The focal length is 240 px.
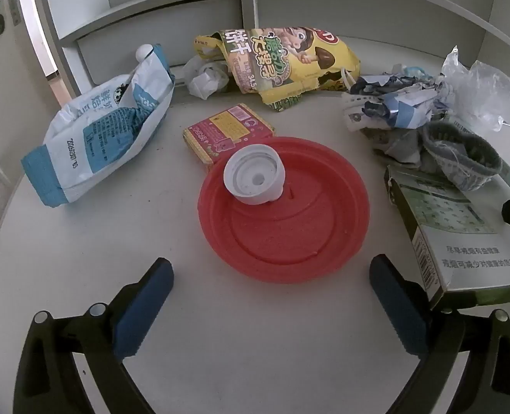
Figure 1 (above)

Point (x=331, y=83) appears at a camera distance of 7.9 inches.
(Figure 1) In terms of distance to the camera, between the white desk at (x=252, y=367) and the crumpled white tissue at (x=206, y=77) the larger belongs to the crumpled white tissue.
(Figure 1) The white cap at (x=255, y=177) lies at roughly 4.9 inches from the camera.
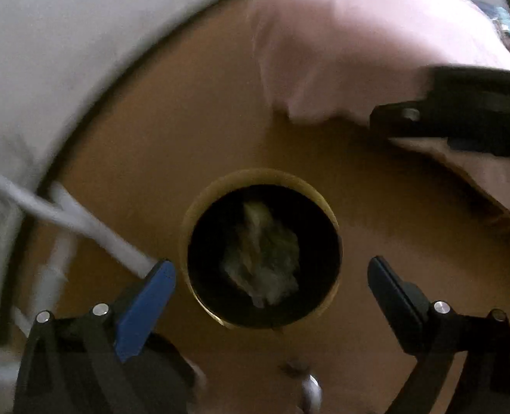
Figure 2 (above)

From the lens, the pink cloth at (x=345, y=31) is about 10.7 inches away.
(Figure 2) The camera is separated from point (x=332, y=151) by 23.7 inches.
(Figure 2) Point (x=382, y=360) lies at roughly 17.0 inches from the camera.
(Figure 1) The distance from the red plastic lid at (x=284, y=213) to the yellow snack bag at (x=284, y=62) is 5.4 inches.
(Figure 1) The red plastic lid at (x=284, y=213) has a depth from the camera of 5.2 inches.
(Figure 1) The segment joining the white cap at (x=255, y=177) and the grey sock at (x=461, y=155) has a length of 5.1 inches.
